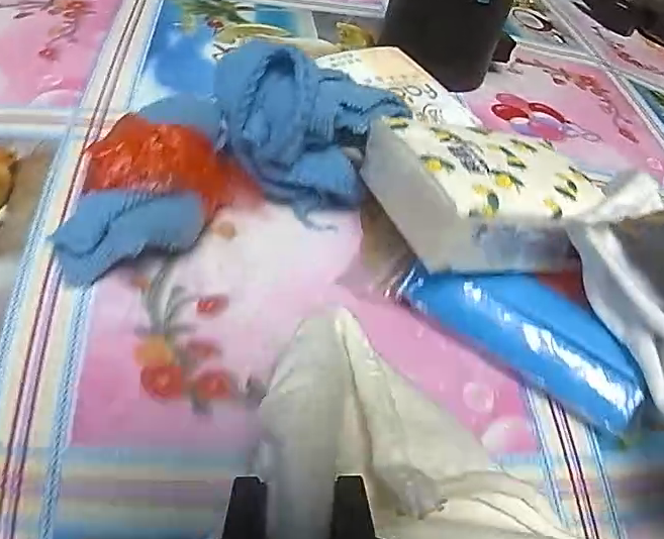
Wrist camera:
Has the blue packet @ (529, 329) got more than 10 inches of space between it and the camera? no
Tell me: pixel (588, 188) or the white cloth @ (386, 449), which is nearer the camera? the white cloth @ (386, 449)
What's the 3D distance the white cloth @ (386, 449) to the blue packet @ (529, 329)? around 2.7 inches
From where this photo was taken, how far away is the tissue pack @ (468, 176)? around 6.5 inches
